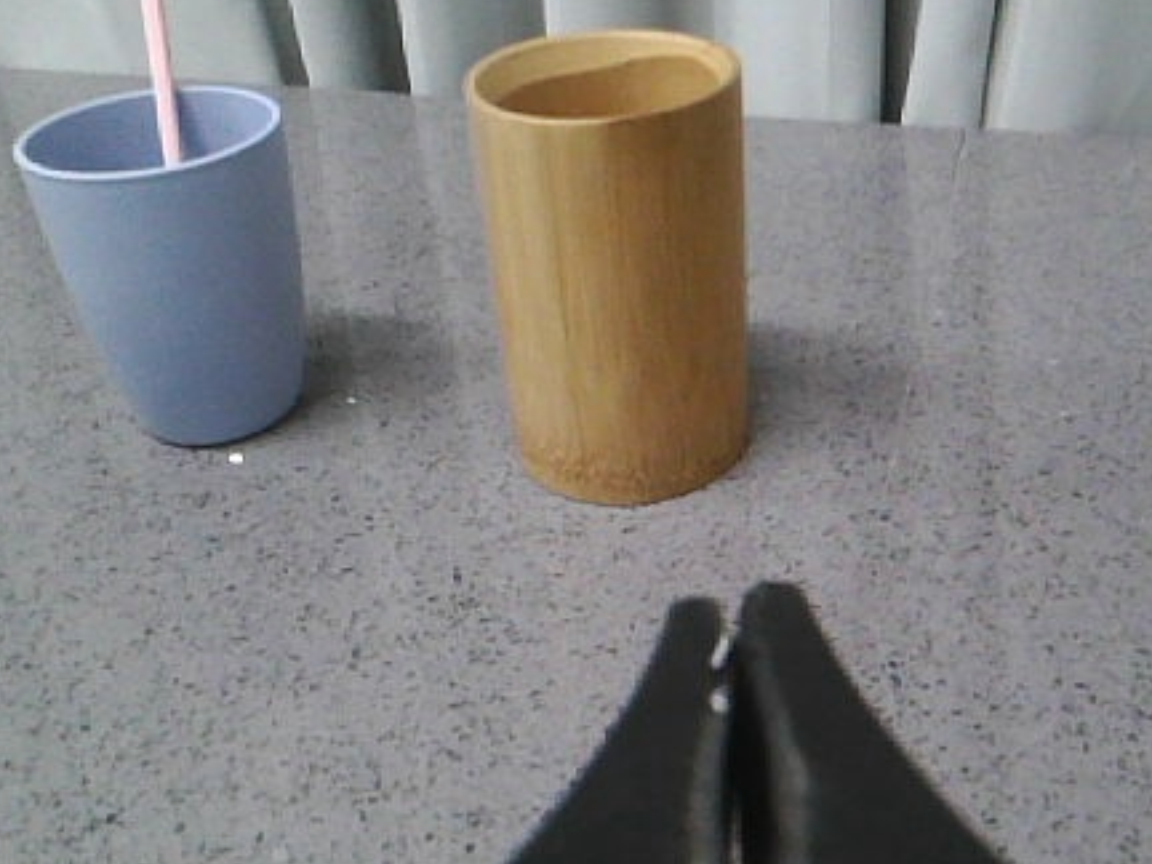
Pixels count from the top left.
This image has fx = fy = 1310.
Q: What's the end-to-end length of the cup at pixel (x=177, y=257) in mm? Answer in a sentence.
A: The longest measurement of the cup at pixel (x=177, y=257) is around 120 millimeters.
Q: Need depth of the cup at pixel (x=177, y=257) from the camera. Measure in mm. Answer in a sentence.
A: From where the picture was taken, the cup at pixel (x=177, y=257) is about 399 millimeters away.
